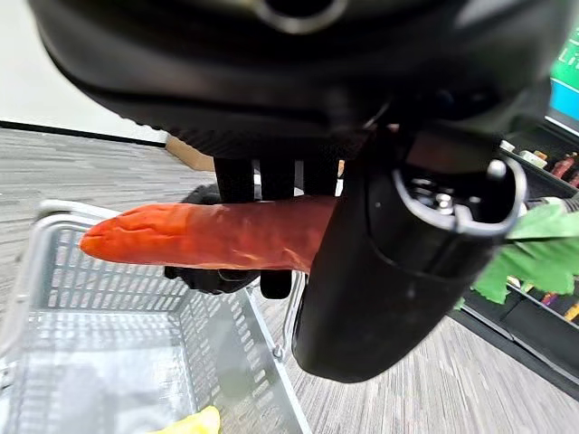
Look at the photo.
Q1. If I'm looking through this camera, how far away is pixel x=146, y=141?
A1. ~2344 mm.

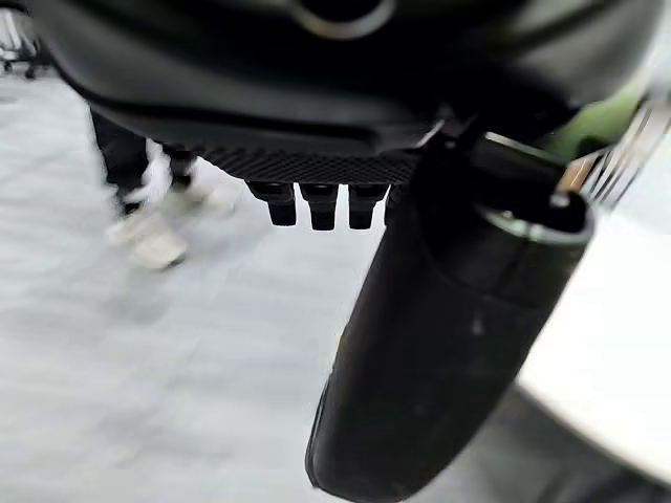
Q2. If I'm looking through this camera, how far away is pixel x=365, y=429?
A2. ~69 mm.

